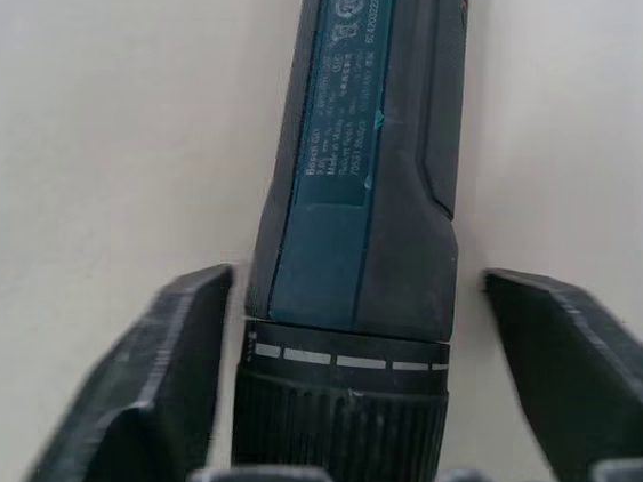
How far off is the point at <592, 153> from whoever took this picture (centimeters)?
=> Maybe 10.1 cm.
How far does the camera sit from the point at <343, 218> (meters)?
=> About 0.079 m.
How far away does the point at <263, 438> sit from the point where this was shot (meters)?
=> It's about 0.076 m away.
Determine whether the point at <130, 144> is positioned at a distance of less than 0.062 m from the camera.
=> no
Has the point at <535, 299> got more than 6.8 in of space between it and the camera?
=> no
